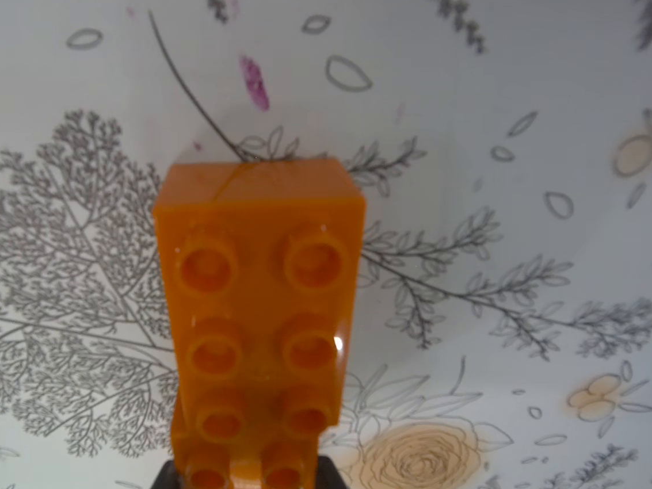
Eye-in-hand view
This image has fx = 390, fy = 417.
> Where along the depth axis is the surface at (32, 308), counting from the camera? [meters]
About 0.074 m.
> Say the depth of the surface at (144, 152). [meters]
About 0.066 m.
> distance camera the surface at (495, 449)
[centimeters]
About 12.7 cm.
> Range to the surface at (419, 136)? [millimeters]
About 77 mm.
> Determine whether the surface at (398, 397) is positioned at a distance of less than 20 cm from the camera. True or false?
True.
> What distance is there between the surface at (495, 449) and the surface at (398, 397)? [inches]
About 1.6 in.
